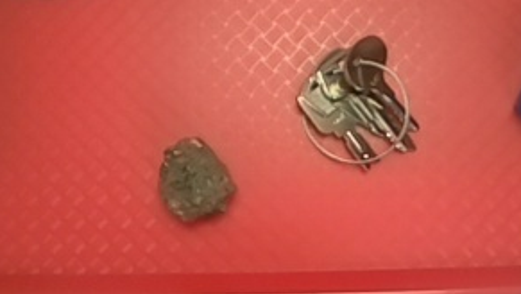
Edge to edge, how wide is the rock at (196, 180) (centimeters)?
About 3.1 centimeters
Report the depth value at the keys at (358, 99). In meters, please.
About 0.281 meters
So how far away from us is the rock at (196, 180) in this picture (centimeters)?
About 26.0 centimeters
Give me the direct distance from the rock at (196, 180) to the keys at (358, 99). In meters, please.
About 0.086 meters
